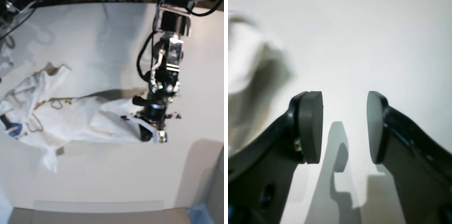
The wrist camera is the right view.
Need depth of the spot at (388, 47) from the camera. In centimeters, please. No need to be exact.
20cm

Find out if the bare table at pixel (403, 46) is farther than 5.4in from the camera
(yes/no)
yes

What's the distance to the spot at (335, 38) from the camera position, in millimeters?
204mm

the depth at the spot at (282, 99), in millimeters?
191mm

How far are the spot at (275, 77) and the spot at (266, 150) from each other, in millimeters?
147mm

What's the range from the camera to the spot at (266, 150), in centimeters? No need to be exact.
7cm

